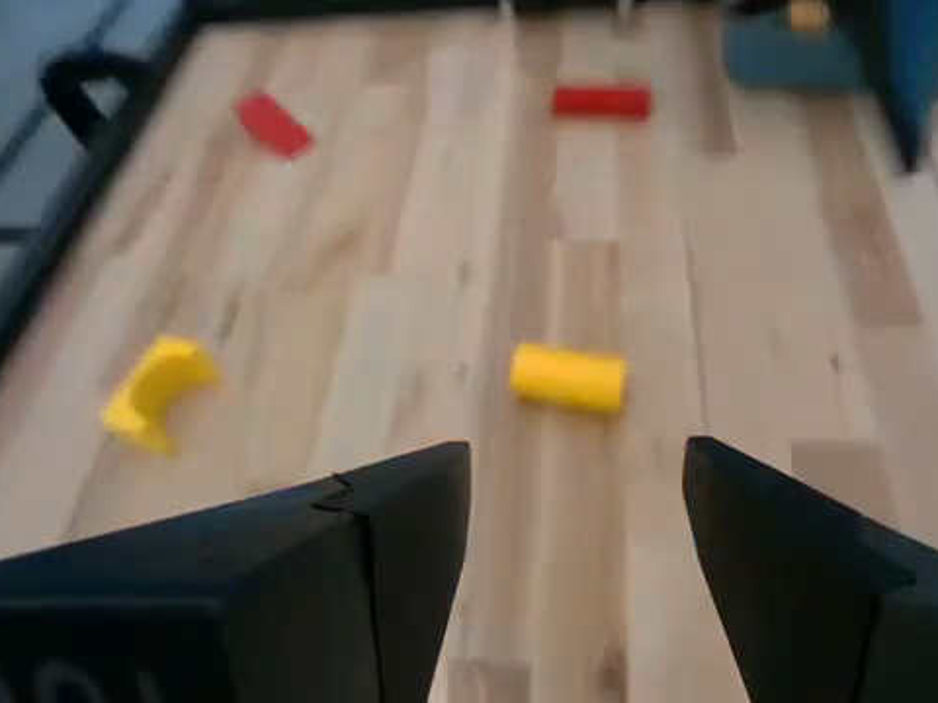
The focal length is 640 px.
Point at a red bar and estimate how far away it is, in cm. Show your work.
Pixel: (581, 100)
Endpoints: (554, 103), (649, 103)
Size in the image = 649 - 554 = 95 px
Real size ≈ 7.5 cm
Distance = focal length × real size / size in the image = 640 × 7.5 / 95 = 50.5 cm
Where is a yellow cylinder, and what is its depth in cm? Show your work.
Pixel: (559, 377)
Endpoints: (513, 369), (623, 387)
Size in the image = √((623 - 513)² + (387 - 369)²) = 111 px
Real size ≈ 6.1 cm
Distance = focal length × real size / size in the image = 640 × 6.1 / 111 = 35.2 cm
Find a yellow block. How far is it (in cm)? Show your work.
Pixel: (178, 368)
Endpoints: (133, 441), (191, 342)
Size in the image = √((191 - 133)² + (441 - 342)²) = 115 px
Real size ≈ 6.5 cm
Distance = focal length × real size / size in the image = 640 × 6.5 / 115 = 36.2 cm
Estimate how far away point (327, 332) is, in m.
0.410
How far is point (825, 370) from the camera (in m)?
0.364
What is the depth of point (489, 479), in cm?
34.6
